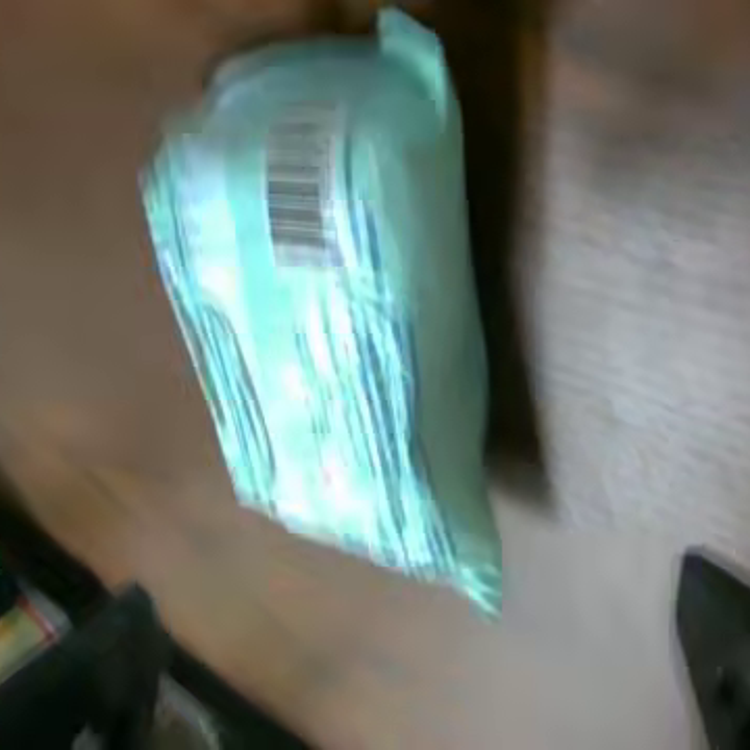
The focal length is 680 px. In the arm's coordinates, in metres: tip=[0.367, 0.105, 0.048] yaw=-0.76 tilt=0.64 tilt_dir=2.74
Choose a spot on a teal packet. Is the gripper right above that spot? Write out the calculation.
Teal packet: pixel (307, 198)
Where the gripper would land: (576, 392)
Error right in the image ≈ -0.039 m
Error up in the image ≈ 0.043 m
Image right, in the arm's axes = (cos(yaw), sin(yaw)) = (cos(-0.76), sin(-0.76)) = (0.725, -0.689)
Image up, in the arm's axes = (-sin(yaw), cos(yaw)) = (0.689, 0.725)
Move = error right × image right + error up × image up = -0.039 × (0.725, -0.689) + 0.043 × (0.689, 0.725) = (0.001, 0.058) m
Goal = tip + move = (0.367, 0.105) + (0.001, 0.058) = (0.368, 0.163) m
Length of the move = √(0.001² + 0.058²) = 0.058 m
Lined up (within 0.02 m)? 0.058 ≥ 0.02, so no
